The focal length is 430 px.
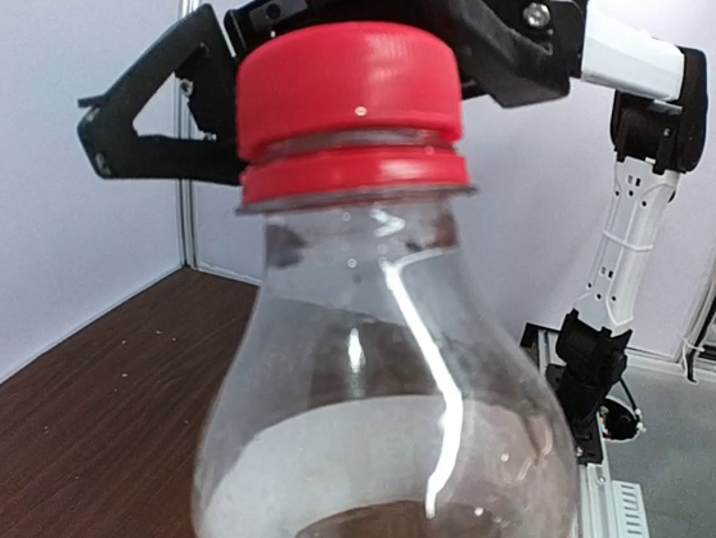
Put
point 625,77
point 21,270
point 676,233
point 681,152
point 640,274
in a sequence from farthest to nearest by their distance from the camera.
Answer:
point 676,233
point 21,270
point 640,274
point 681,152
point 625,77

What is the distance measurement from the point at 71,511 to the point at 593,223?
31.41 inches

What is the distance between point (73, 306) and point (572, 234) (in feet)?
2.728

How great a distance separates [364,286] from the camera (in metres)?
0.049

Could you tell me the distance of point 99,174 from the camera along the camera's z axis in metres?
0.084

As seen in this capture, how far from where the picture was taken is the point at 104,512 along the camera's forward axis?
1.077 ft

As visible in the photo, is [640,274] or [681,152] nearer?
[681,152]

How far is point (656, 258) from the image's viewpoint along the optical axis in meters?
0.592

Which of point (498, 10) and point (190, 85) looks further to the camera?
point (190, 85)

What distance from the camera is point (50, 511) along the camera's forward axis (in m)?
0.312

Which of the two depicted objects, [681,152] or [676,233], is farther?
[676,233]

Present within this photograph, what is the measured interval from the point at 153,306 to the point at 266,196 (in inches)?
29.18

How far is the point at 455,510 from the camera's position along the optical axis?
44 mm

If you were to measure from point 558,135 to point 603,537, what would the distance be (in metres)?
0.554

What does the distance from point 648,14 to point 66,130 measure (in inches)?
35.30

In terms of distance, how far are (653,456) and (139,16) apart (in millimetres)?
1047

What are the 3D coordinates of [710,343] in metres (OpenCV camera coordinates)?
(0.743, 0.150, 0.693)

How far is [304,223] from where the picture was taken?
0.049m

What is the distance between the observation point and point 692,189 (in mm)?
533

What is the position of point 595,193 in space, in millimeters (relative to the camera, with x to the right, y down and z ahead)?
(375, -123, 608)

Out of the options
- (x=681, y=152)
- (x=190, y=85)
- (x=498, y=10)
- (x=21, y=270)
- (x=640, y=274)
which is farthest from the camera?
(x=21, y=270)

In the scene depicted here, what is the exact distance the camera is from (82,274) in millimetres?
629

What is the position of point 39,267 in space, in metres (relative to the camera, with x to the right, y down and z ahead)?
(-0.488, -0.008, 0.541)
